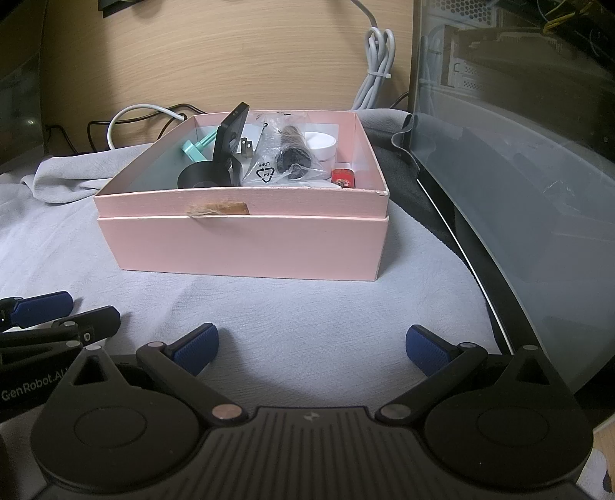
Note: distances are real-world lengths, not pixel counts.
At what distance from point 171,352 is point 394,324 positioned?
122mm

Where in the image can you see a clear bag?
(286, 160)

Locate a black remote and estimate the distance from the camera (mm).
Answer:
(229, 144), 215 mm

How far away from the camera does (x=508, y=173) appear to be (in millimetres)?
139

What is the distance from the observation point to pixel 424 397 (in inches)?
2.36

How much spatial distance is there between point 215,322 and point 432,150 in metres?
0.25

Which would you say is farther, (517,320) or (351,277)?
(351,277)

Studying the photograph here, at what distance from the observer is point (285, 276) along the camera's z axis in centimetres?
19.2

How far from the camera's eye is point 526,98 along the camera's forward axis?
0.11 m

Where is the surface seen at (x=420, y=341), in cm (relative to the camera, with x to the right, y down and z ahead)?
(4.8, 3.8, 11.9)

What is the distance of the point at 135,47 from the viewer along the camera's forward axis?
0.31 metres

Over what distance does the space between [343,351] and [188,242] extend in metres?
0.12

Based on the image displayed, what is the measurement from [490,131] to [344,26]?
0.955ft

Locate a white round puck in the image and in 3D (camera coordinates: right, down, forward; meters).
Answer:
[321, 144], at (0.009, -0.116, 0.280)

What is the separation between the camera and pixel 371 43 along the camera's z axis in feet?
0.92

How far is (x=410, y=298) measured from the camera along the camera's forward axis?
17.7 centimetres

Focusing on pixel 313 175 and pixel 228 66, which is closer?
pixel 313 175

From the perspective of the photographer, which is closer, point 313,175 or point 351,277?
point 351,277

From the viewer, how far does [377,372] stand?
0.454ft

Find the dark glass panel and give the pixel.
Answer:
(519, 185)

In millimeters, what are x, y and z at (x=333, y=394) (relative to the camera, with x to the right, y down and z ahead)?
(10, 67, 130)

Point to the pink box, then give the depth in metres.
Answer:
(250,246), 0.176 metres
